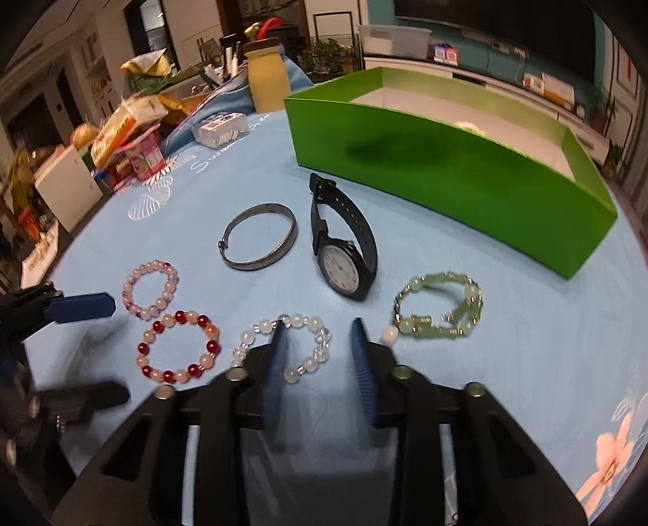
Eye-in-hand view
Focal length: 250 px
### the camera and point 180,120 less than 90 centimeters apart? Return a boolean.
true

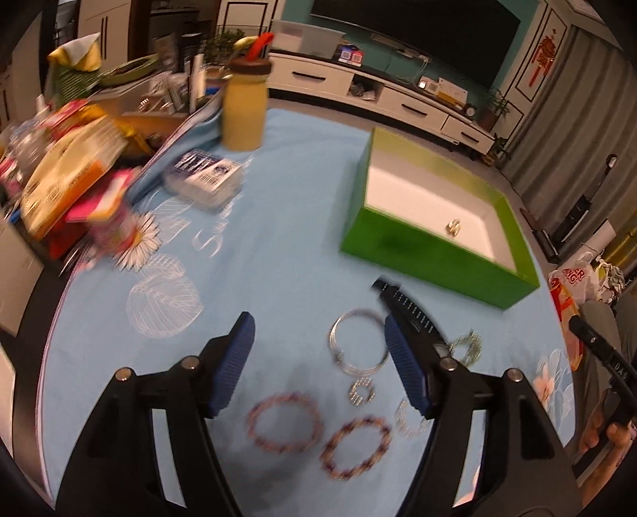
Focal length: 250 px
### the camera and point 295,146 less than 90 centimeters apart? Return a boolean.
true

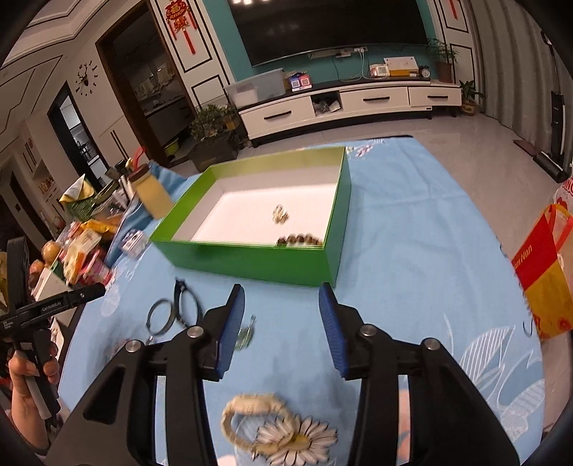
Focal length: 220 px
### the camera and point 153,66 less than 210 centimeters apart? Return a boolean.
false

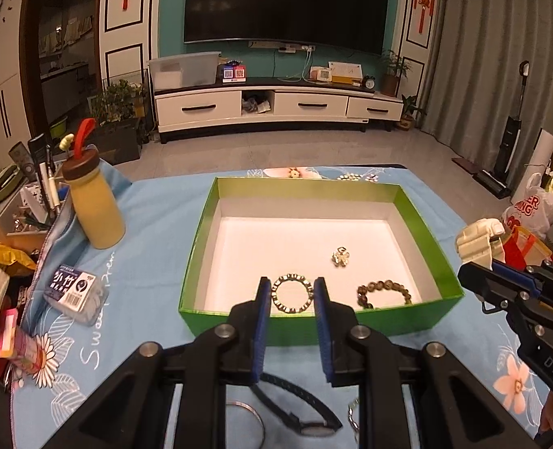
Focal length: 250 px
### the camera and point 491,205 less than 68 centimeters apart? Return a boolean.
false

